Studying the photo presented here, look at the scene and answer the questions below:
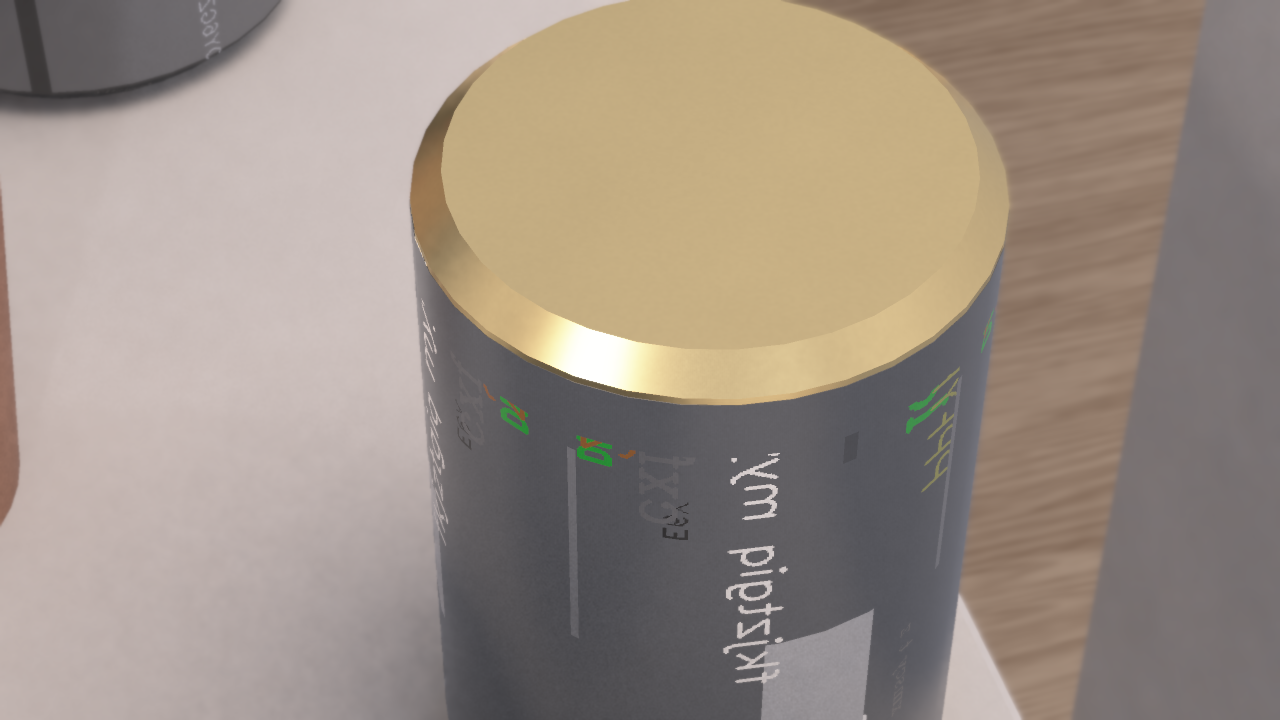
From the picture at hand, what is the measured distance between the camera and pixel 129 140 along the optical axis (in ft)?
1.678

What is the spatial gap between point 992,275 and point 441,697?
12.8 centimetres

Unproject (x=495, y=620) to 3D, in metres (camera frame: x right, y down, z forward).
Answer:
(-0.019, 0.034, 0.366)

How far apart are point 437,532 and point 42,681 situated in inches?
3.27

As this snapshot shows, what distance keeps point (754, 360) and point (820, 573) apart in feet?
0.124

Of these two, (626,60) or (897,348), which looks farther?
(626,60)

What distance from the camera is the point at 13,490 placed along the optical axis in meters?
0.448

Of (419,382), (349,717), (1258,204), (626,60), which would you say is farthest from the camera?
(1258,204)

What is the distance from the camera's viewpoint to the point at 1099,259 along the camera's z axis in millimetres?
1845

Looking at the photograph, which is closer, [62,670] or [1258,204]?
[62,670]

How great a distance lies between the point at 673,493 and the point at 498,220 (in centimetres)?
3.9

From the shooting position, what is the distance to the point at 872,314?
0.323 m

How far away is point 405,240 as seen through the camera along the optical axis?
19.40 inches

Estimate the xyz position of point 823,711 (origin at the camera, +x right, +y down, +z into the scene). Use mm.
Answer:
(24, 46, 366)

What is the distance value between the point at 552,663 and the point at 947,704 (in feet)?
0.274

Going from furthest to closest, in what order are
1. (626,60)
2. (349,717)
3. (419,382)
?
1. (419,382)
2. (349,717)
3. (626,60)

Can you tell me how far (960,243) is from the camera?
33.2 cm

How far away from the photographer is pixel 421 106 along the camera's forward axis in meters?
0.518

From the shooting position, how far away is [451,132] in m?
0.345

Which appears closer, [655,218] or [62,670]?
[655,218]

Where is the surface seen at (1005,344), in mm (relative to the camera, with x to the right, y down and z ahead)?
(234, -10, 1788)

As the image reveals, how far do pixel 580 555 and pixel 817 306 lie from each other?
0.150 feet

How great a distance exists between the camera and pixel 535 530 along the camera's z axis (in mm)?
345
